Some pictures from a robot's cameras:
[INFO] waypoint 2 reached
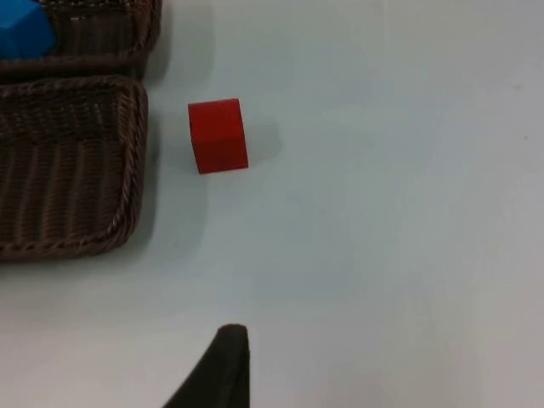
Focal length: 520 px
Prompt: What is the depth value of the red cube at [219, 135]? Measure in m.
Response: 0.470

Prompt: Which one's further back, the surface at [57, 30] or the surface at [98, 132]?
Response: surface at [57, 30]

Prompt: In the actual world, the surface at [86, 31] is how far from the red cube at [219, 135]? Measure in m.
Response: 0.269

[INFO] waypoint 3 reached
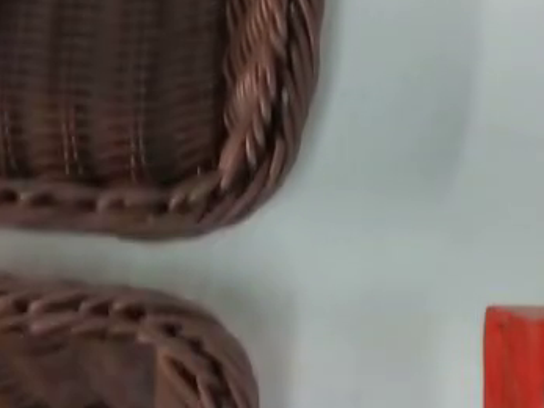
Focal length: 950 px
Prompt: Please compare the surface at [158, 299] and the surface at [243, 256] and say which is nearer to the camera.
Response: surface at [158, 299]

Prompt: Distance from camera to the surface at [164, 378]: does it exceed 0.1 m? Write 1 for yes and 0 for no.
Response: 1

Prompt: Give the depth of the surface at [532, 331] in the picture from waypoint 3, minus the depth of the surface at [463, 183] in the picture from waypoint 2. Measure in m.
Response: -0.400

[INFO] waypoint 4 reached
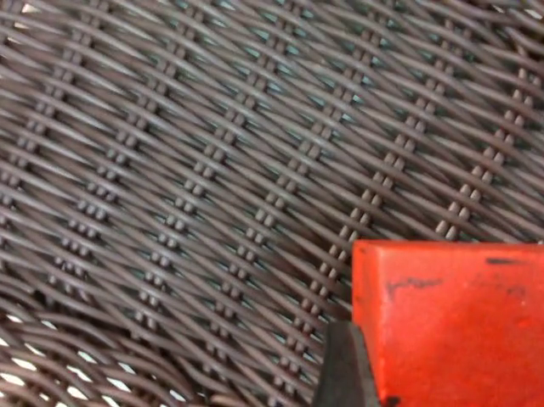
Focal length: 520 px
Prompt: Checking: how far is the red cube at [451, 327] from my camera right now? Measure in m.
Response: 0.084

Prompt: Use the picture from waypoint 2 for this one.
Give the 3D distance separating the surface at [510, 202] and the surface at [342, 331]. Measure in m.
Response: 0.201

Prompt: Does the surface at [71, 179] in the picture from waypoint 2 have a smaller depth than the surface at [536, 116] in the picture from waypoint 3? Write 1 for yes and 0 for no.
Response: 0

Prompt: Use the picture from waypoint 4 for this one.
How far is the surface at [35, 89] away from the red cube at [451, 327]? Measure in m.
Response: 0.121

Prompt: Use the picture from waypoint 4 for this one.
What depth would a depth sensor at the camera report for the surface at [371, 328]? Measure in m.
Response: 0.090

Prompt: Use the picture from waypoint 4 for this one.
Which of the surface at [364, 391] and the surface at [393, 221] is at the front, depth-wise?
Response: surface at [364, 391]

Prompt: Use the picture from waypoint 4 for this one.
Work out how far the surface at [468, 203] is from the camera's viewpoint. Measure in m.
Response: 0.132

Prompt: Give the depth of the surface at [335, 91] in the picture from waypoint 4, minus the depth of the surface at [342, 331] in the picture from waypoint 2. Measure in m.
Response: -0.274

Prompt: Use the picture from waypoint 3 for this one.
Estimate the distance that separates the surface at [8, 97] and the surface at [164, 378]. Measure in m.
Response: 0.133

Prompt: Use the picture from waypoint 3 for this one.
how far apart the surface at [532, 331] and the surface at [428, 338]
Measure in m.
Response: 0.232

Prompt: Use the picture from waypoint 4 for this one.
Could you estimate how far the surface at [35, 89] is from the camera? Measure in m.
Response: 0.142

